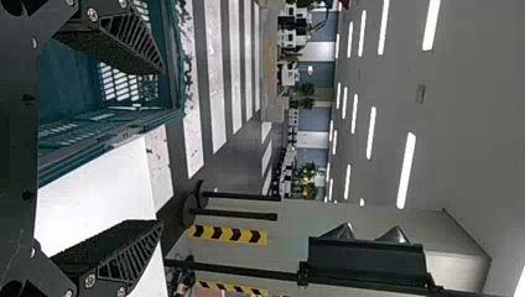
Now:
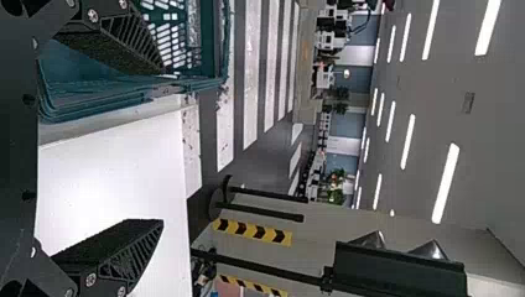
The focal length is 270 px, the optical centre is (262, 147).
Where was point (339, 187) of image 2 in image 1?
[312, 180]
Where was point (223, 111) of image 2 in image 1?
[190, 118]
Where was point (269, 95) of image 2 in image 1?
[235, 96]
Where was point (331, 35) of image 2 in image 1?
[292, 33]
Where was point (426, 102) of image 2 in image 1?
[385, 94]
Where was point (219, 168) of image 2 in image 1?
[190, 175]
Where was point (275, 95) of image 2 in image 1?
[242, 96]
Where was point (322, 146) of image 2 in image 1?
[292, 142]
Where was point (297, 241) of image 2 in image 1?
[273, 240]
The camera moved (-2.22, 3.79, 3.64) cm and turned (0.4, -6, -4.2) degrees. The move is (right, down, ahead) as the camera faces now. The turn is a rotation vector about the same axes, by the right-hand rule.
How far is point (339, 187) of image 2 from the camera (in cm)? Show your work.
In image 1: (312, 180)
Lens distortion: small
Without the rotation = (312, 180) rotated by (-0.4, 6, 4.2) degrees = (339, 187)
Shift in x = 339 - 339 = 0 px, too small to triangulate
Depth by eye ≈ 1066.8 cm
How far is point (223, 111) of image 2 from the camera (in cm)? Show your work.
In image 1: (190, 118)
Lens distortion: small
Without the rotation = (190, 118) rotated by (-0.4, 6, 4.2) degrees = (222, 116)
Shift in y = 116 - 111 = 5 px, too small to triangulate
Depth by eye ≈ 262.8 cm
